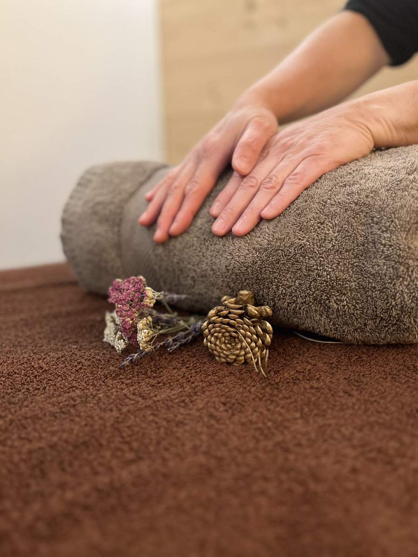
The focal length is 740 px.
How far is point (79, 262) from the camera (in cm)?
67.6
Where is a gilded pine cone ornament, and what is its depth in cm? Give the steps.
Position in the image: (238, 331)
Endpoints: (227, 295), (264, 373)
Size in the image = sqrt((264 - 227)^2 + (373 - 295)^2) = 86 px
Physical size ≈ 5.8 cm
Distance from the camera = focal length * physical size / size in the image = 740 * 5.8 / 86 = 49.9 cm
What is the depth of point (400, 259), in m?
0.48
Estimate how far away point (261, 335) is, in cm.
49.7
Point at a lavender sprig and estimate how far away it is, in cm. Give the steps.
Position in the image: (167, 343)
Endpoints: (120, 365), (203, 322)
Size in the image = sqrt((203 - 120)^2 + (365 - 322)^2) = 93 px
Physical size ≈ 6.7 cm
Distance from the camera = focal length * physical size / size in the image = 740 * 6.7 / 93 = 53.3 cm
